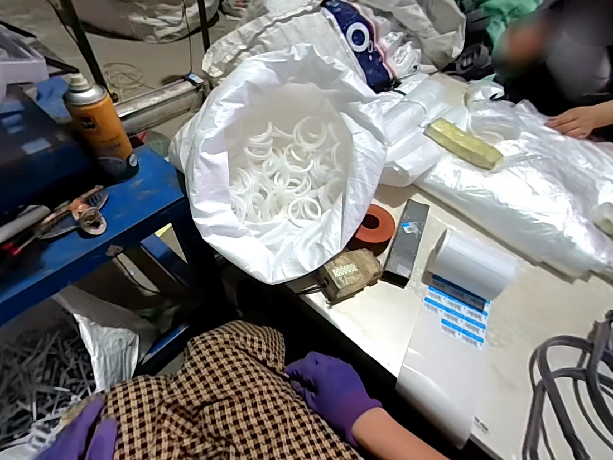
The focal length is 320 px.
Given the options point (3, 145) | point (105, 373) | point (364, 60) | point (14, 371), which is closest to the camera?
point (3, 145)

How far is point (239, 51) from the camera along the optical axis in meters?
0.769

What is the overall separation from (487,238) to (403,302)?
257 millimetres

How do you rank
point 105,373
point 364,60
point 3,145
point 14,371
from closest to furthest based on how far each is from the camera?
point 3,145
point 105,373
point 14,371
point 364,60

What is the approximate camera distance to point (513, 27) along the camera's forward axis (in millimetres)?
1036

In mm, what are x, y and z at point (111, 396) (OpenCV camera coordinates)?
(-269, 229, 435)

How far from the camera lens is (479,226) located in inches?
26.24

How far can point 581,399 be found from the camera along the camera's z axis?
467 millimetres

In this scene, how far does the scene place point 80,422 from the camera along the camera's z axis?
39.5 cm

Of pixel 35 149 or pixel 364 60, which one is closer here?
pixel 35 149

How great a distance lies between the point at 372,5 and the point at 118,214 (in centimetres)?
87.2

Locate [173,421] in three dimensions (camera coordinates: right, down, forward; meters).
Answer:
(-0.176, 0.253, 0.418)

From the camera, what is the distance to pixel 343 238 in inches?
21.37

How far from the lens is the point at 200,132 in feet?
1.608

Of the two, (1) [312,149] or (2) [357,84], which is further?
(1) [312,149]

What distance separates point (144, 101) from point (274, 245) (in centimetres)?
40.0

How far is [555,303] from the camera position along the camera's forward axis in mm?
578

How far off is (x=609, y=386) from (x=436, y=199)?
1.356ft

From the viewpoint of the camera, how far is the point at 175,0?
225.3 centimetres

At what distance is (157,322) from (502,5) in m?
2.078

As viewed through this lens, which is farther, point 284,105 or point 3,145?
point 284,105

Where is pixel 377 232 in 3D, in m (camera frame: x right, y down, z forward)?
(0.138, 0.005, 0.610)

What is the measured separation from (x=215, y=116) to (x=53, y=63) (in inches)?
67.83
